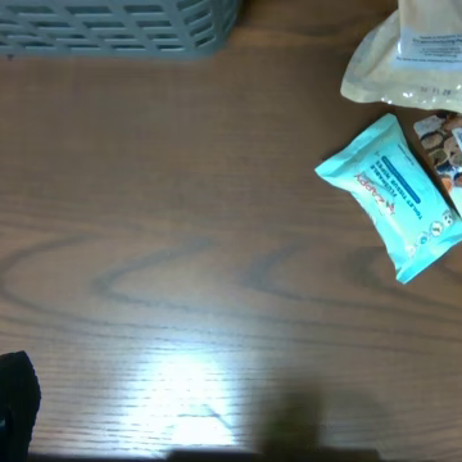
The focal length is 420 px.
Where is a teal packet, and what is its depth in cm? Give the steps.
Location: (374, 168)
Edge pixels: (353, 140), (440, 256)
Span in the image = sqrt((440 - 353)^2 + (256 - 140)^2) = 145 px
Real span ≈ 12.5 cm
Depth = focal length * real span / span in the image = 420 * 12.5 / 145 = 36.2 cm
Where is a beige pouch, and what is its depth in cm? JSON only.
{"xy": [430, 63], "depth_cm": 33.4}
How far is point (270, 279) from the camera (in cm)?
38.0
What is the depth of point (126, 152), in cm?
37.9
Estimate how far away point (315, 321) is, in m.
0.381
